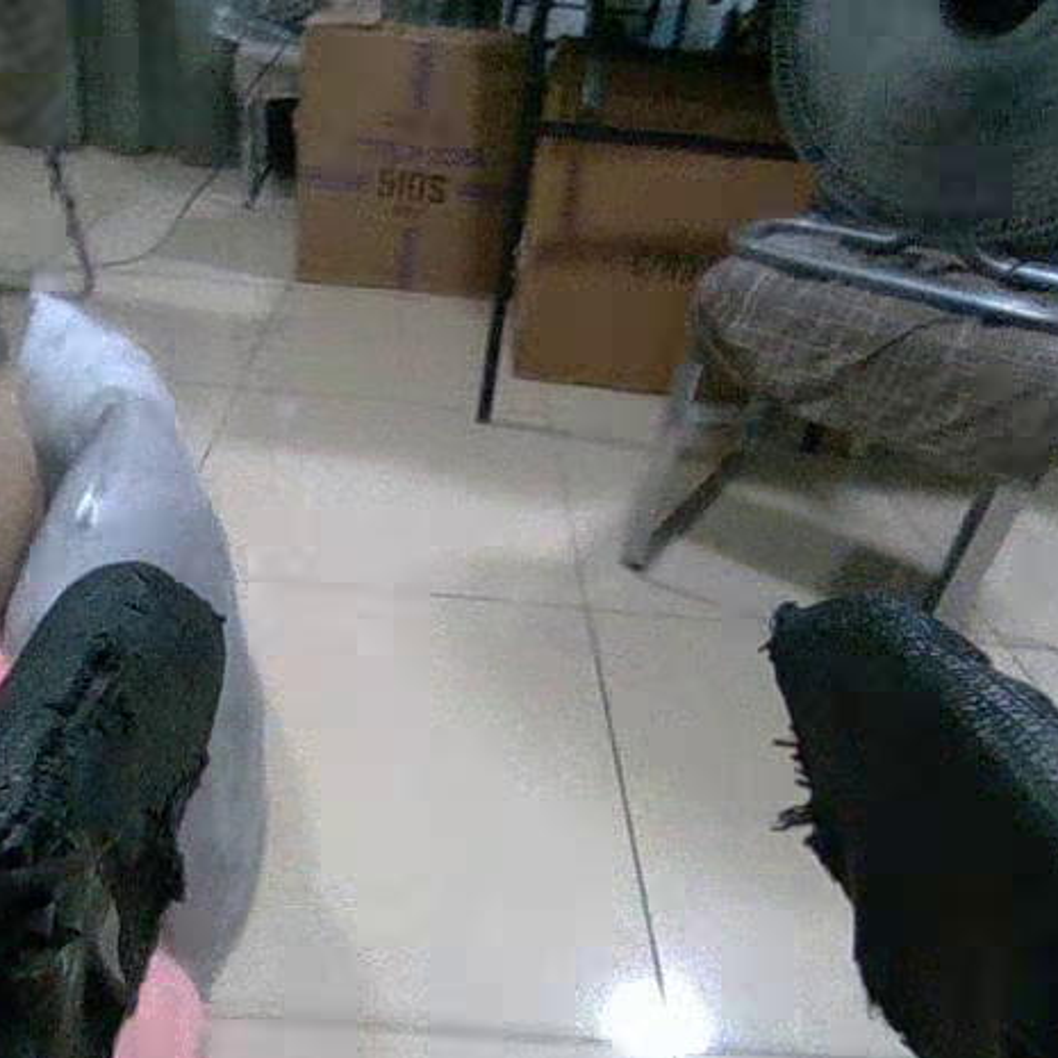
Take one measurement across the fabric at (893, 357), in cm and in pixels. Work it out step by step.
Physical size ≈ 14.3 cm
Endpoints: (873, 440), (907, 301)
Size in pixels = √((907 − 873)² + (440 − 301)²) = 143 px
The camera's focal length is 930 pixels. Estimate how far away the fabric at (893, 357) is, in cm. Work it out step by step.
Depth = focal length × physical size / size in pixels = 930 × 14.3 / 143 = 93.0 cm
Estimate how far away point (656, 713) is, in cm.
101.3
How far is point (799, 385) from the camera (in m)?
0.97
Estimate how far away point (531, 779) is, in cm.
92.5
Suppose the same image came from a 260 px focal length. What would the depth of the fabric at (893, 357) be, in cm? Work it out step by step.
Depth = focal length × physical size / size in pixels = 260 × 14.3 / 143 = 26.0 cm
